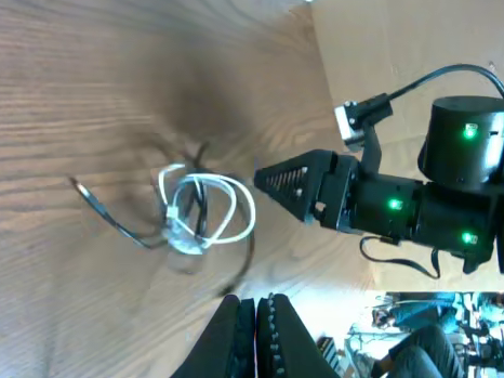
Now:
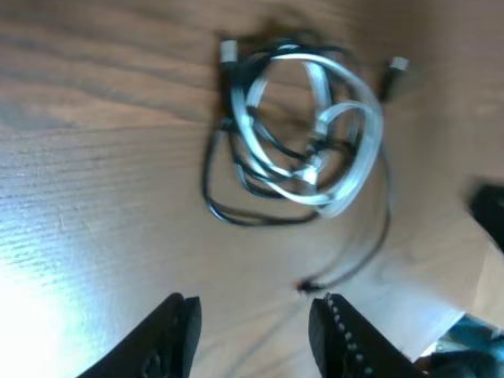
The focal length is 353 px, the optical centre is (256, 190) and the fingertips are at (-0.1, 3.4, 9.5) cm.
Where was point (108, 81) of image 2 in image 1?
[26, 200]
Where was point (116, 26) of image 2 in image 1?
[22, 169]
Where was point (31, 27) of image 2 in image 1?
out of view
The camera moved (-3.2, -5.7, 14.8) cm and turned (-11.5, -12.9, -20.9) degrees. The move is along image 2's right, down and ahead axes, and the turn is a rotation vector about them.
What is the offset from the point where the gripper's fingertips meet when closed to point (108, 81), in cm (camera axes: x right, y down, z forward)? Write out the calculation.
Match in image 1: (26, 200)
Lens distortion: small, but the parallax is too slight for a reliable depth
Depth ≈ 18.1 cm
Right of the camera = (x − centre x) × depth / focal length = (108 − 256) × 18.1 / 353 = -7.6 cm
Down from the camera = (y − centre y) × depth / focal length = (81 − 190) × 18.1 / 353 = -5.6 cm
Offset = (right, down, depth) − fingertips = (-7.6, -5.6, 18.1) − (-0.1, 3.4, 9.5) = (-7.5, -9.0, 8.6) cm
If I closed now, would that point be between the fingertips? no
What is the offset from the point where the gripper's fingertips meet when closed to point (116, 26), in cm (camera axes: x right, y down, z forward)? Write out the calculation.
Match in image 1: (22, 169)
Lens distortion: small
Corrected for the turn = (22, 169) rotated by (11.5, 12.9, 20.9) degrees = (146, 39)
Parallax in x = 146 − 116 = 30 px
Pixels from centre = 146 − 256 = -110 px
Depth = (focal length × move right − pixels from centre × move ahead) / parallax = (353 × (-3.2) − (-110) × 14.8) / 30 = (-1129.6 − (-1628)) / 30 = 498.4 / 30 = 16.6 cm
Right of the camera = (x − centre x) × depth / focal length = (116 − 256) × 16.6 / 353 = -6.6 cm
Down from the camera = (y − centre y) × depth / focal length = (26 − 190) × 16.6 / 353 = -7.7 cm
Offset = (right, down, depth) − fingertips = (-6.6, -7.7, 16.6) − (-0.1, 3.4, 9.5) = (-6.5, -11.1, 7.1) cm
If I closed now, would that point be between the fingertips? no
